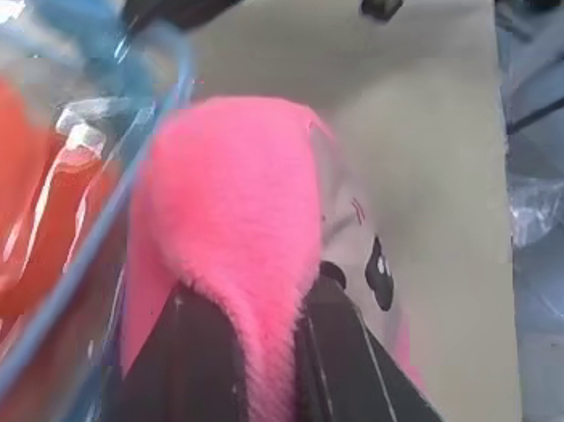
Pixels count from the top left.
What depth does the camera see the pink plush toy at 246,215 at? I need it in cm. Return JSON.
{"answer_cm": 8.4}
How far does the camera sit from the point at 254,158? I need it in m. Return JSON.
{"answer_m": 0.093}
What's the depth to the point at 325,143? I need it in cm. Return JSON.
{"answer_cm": 11.7}
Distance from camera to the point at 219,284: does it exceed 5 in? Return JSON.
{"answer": false}
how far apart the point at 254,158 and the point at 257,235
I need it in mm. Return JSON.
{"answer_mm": 15}
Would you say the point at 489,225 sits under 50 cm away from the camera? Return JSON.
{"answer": true}
